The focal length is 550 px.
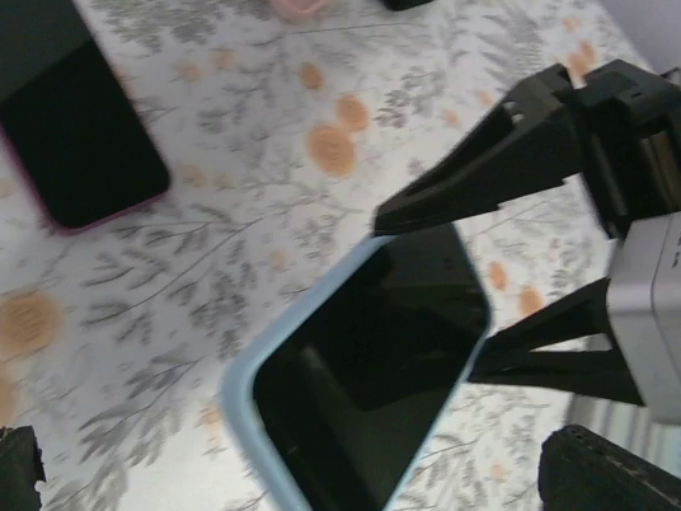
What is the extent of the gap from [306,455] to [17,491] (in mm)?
94

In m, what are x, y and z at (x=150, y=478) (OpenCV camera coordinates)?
(-0.087, 0.102, 0.242)

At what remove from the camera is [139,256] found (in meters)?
0.271

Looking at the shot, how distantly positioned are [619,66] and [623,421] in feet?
1.153

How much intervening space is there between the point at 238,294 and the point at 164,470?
0.098 m

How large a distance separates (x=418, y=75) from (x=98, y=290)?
0.313 metres

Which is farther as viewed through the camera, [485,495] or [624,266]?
[485,495]

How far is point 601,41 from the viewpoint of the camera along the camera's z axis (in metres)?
0.680

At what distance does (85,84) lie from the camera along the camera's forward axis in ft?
0.898

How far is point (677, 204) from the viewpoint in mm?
179

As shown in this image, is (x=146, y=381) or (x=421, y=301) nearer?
(x=421, y=301)

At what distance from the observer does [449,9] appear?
20.12 inches

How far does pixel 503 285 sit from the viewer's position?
43.5 cm

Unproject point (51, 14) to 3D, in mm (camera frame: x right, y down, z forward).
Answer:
(-152, -126, 273)

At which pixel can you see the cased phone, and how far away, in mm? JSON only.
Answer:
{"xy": [367, 383], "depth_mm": 193}

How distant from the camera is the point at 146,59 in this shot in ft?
1.013

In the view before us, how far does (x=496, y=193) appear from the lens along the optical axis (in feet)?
0.630
